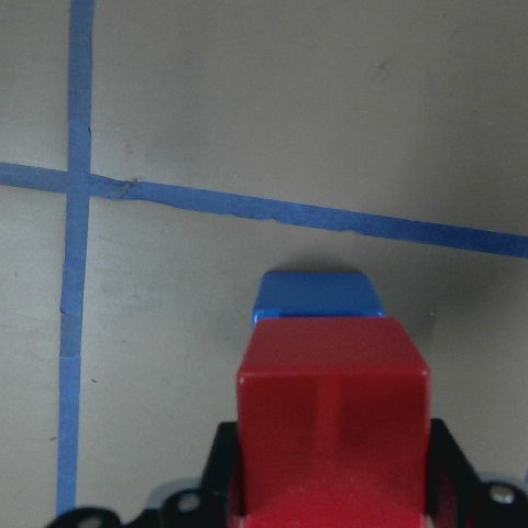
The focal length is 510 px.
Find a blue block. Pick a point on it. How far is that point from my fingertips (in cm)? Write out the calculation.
Where the fingertips would meet: at (330, 451), depth ≈ 16.0 cm
Blue block: at (317, 296), depth ≈ 20.3 cm
Ahead = object depth - fingertip depth = 20.3 - 16.0 = 4.3 cm
Right of the fingertips ≈ -0.2 cm
Down from the fingertips ≈ -4.6 cm
Total distance = sqrt(ahead^2 + right^2 + down^2) = sqrt(4.3^2 + (-0.2)^2 + (-4.6)^2) = 6.3 cm
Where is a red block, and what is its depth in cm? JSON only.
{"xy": [332, 402], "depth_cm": 13.0}
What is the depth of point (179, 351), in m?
0.244
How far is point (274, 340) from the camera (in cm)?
15.1
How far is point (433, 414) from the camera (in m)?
0.251
